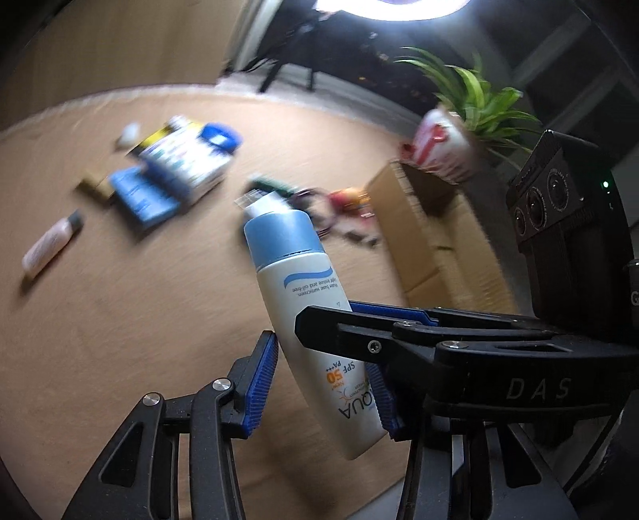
Comparing how far the box located at x=427, y=257 and the blue round lid located at x=276, y=237 are from the camera, the farther is the box.
